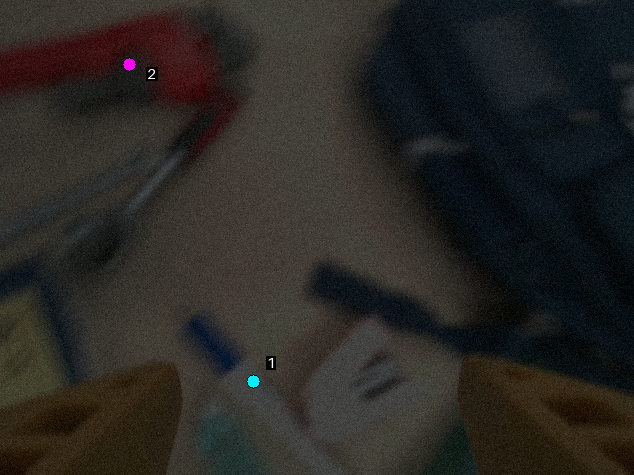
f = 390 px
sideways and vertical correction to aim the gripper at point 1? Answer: Move the gripper 0.032 meters to the left and 0.083 meters down.
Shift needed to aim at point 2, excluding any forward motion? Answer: The move is 0.113 meters to the left and 0.063 meters up.
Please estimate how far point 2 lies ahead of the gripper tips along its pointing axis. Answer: 0.183 meters forward.
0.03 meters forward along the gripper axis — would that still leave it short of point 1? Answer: yes
